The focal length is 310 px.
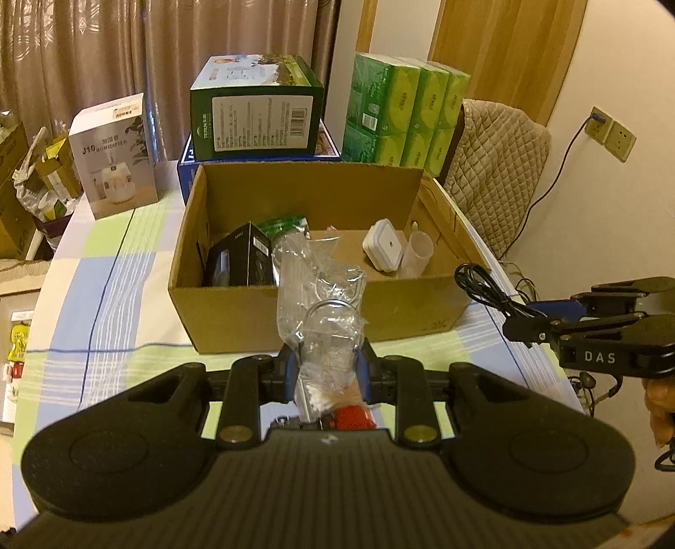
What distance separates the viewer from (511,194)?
0.85 meters

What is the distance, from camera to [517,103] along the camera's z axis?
687mm

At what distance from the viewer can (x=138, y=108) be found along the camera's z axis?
0.39 metres

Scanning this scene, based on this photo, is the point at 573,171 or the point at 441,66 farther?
the point at 573,171

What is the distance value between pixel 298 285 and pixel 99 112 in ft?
1.68

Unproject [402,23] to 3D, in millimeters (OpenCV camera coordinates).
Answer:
(191, -640, 626)

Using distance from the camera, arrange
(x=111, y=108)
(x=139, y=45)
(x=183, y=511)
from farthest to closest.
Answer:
(x=139, y=45)
(x=111, y=108)
(x=183, y=511)

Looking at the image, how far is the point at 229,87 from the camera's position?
38.1cm

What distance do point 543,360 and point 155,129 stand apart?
1655 millimetres

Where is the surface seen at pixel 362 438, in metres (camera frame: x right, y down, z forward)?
(0.007, 0.036, 0.059)

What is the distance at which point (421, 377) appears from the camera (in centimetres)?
8.8

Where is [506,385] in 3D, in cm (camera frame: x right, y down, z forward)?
(5.1, 3.4, 7.6)

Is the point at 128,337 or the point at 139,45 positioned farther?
the point at 139,45

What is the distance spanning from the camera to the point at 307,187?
17.55 inches

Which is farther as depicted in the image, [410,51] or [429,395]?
[410,51]

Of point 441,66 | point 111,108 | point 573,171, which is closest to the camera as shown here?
point 111,108

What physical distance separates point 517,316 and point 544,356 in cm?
29.3

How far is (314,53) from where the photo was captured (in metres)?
1.18

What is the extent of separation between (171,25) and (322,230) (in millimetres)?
1249

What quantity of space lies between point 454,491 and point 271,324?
283 mm

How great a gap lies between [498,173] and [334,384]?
879mm

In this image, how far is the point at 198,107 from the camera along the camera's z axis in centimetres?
38.9

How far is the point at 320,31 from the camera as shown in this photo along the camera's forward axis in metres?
1.09
